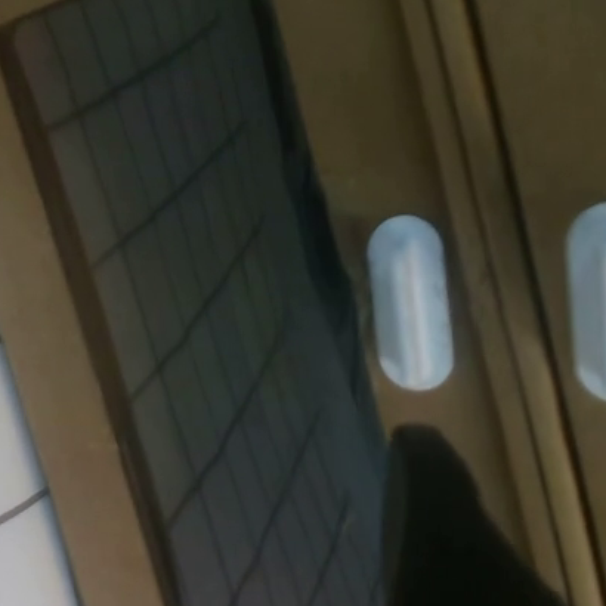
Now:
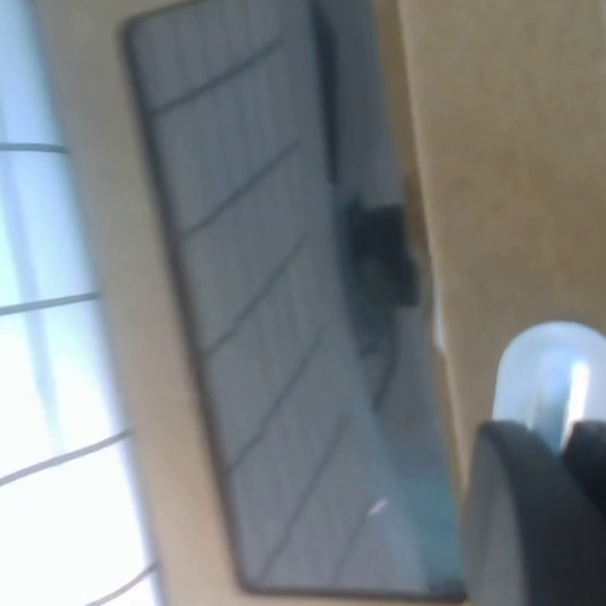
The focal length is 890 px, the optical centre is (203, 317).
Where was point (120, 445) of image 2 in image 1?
[38, 507]
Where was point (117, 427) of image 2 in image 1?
[32, 487]
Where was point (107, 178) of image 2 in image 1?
out of view
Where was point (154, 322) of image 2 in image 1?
[54, 373]
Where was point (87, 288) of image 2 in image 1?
out of view
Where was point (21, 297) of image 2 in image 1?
out of view
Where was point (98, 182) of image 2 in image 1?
out of view
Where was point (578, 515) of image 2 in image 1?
on the gripper
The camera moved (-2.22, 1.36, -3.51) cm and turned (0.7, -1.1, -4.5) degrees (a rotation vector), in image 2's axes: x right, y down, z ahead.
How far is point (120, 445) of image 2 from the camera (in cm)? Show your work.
Same point in image 1: (38, 507)
Lens distortion: small
Corrected for the turn = (38, 507) rotated by (-0.7, 1.1, 4.5) degrees = (40, 505)
Shift in x = 40 − 120 = -80 px
Pixels from centre = 40 − 203 = -163 px
Depth = (focal length × move right − pixels from centre × move ahead) ÷ shift = (890 × (-2.22) − (-163) × (-3.51)) ÷ (-80) = (-1975.8 − 572.13) ÷ (-80) = -2547.93 ÷ (-80) = 31.8 cm
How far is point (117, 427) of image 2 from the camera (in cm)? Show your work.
Same point in image 1: (32, 487)
Lens distortion: small
Corrected for the turn = (32, 487) rotated by (-0.7, 1.1, 4.5) degrees = (36, 484)
Shift in x = 36 − 117 = -81 px
Pixels from centre = 36 − 203 = -167 px
Depth = (focal length × move right − pixels from centre × move ahead) ÷ shift = (890 × (-2.22) − (-167) × (-3.51)) ÷ (-81) = (-1975.8 − 586.17) ÷ (-81) = -2561.97 ÷ (-81) = 31.6 cm
